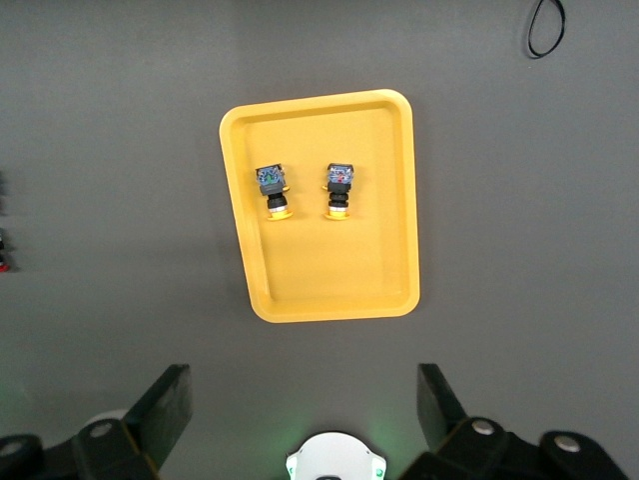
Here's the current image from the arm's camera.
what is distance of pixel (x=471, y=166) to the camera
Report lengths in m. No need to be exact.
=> Close to 0.55 m.
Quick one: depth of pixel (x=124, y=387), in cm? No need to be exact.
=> Approximately 73 cm.
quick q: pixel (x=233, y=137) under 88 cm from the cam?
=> yes
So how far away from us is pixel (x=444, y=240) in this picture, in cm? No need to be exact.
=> Estimated at 59 cm.
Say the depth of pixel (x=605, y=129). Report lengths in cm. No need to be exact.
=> About 51 cm.
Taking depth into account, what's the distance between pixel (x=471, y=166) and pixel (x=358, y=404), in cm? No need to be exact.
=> Close to 45 cm.
